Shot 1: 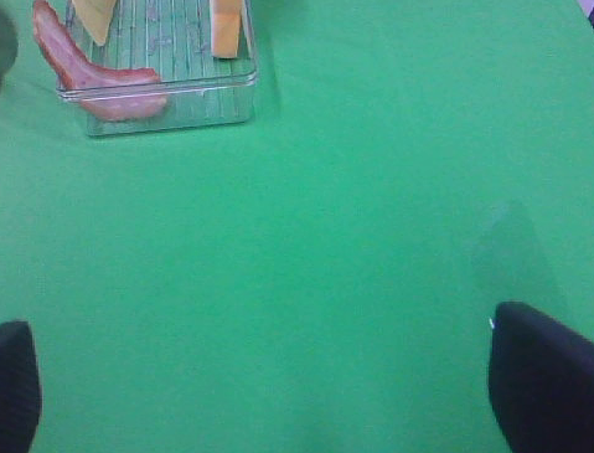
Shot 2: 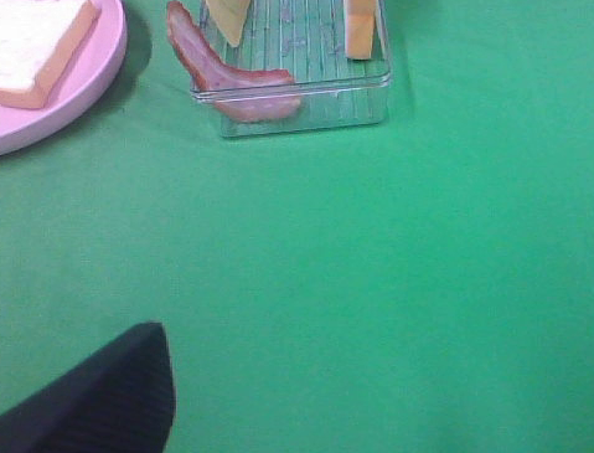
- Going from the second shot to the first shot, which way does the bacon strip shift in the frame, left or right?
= left
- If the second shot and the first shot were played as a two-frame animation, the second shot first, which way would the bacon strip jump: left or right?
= left
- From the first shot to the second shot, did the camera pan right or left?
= left
